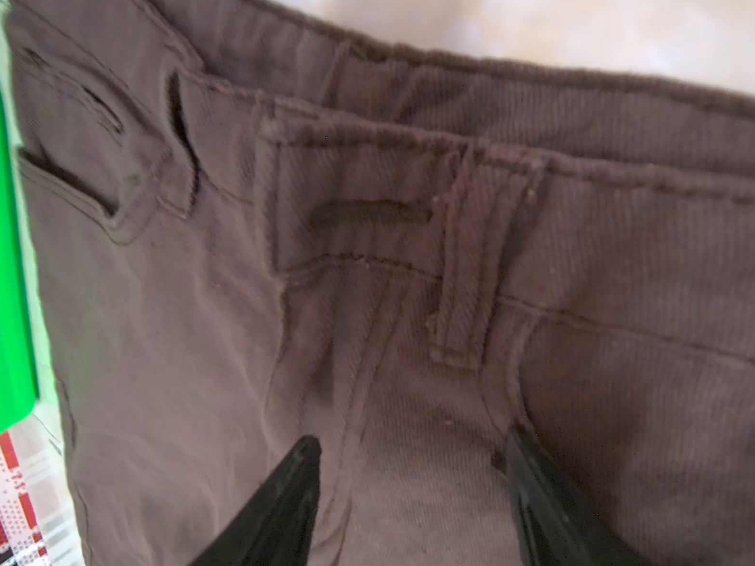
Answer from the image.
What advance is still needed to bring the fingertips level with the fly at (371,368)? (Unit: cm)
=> About 1.9 cm.
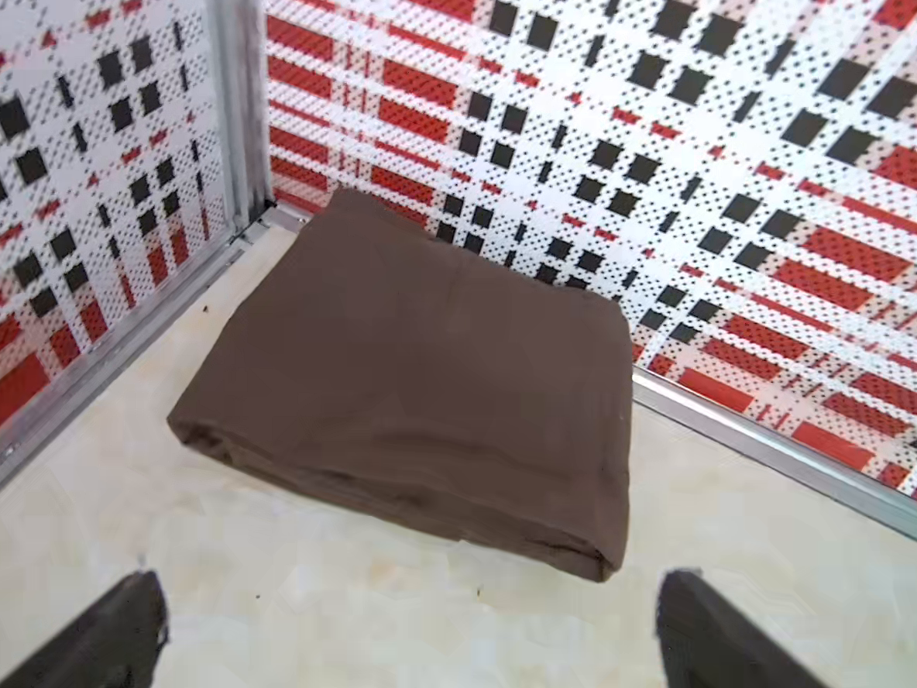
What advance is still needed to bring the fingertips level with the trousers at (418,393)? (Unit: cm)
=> About 26.7 cm.
